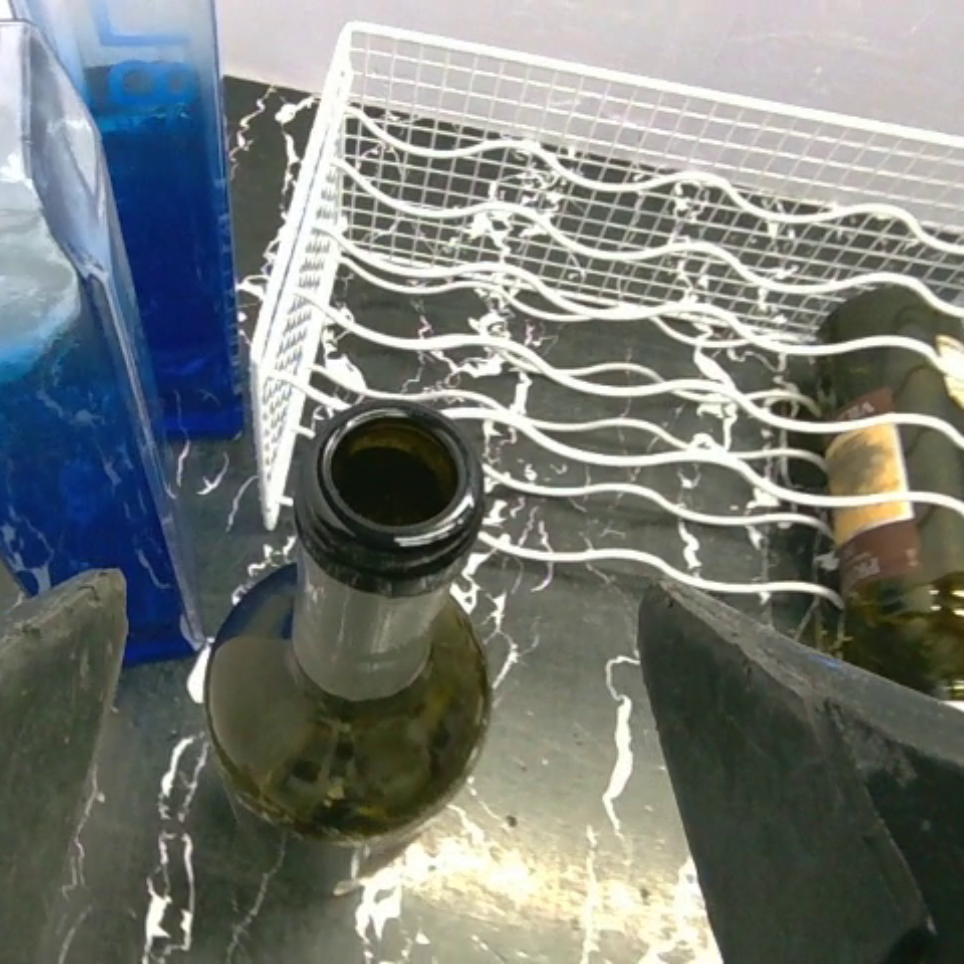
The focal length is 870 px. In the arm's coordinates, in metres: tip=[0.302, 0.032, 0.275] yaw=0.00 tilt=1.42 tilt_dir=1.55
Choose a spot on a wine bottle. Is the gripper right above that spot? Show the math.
Wine bottle: pixel (346, 667)
Spot straight below the gripper: (378, 593)
Offset right in the picture ≈ -0.004 m
Offset up in the picture ≈ -0.005 m
Picture right, in the arm's axes = (cos(yaw), sin(yaw)) = (cos(0.00), sin(0.00)) = (1.000, 0.000)
Picture up, in the arm's axes = (-sin(yaw), cos(yaw)) = (0.000, 1.000)
Move = offset right × picture right + offset up × picture up = -0.004 × (1.000, 0.000) + (-0.005) × (0.000, 1.000) = (-0.004, -0.005) m
Goal = tip + move = (0.302, 0.032) + (-0.004, -0.005) = (0.298, 0.027) m
Distance to move = √((-0.004)² + (-0.005)²) = 0.006 m
Lined up (within 0.02 m)? 0.006 < 0.02, so yes
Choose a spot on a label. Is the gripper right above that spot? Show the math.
Label: pixel (878, 541)
Spot straight below the gripper: (378, 593)
Offset right in the picture ≈ 0.253 m
Offset up in the picture ≈ 0.125 m
Picture right, in the arm's axes = (cos(yaw), sin(yaw)) = (cos(0.00), sin(0.00)) = (1.000, 0.000)
Picture up, in the arm's axes = (-sin(yaw), cos(yaw)) = (0.000, 1.000)
Move = offset right × picture right + offset up × picture up = 0.253 × (1.000, 0.000) + 0.125 × (0.000, 1.000) = (0.253, 0.125) m
Goal = tip + move = (0.302, 0.032) + (0.253, 0.125) = (0.555, 0.157) m
Distance to move = √(0.253² + 0.125²) = 0.282 m
Lined up (within 0.02 m)? 0.282 ≥ 0.02, so no
